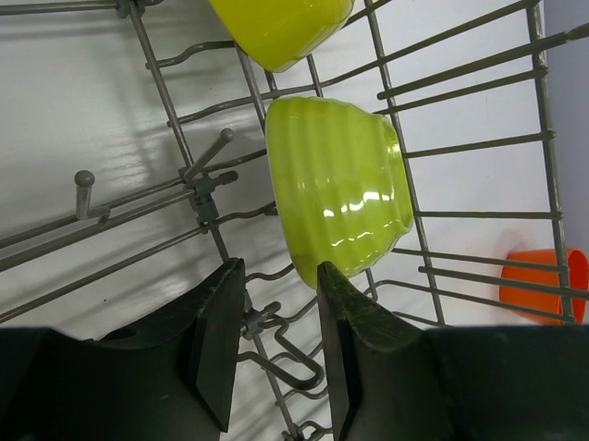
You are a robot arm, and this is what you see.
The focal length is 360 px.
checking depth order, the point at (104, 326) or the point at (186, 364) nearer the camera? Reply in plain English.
Of the point at (104, 326) and the point at (186, 364), the lower depth value goes to the point at (186, 364).
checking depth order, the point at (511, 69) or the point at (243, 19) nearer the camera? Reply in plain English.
Of the point at (511, 69) and the point at (243, 19), the lower depth value goes to the point at (243, 19).
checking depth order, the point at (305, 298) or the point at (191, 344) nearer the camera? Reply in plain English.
Of the point at (305, 298) and the point at (191, 344), the lower depth value goes to the point at (191, 344).
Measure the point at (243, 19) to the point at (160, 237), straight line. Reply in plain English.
As the crow flies, the point at (243, 19) to the point at (160, 237) is 13.0cm.
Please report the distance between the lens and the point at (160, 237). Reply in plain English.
The point at (160, 237) appears at a camera distance of 21.6cm.
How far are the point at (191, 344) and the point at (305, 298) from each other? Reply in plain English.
The distance from the point at (191, 344) to the point at (305, 298) is 21.2cm.
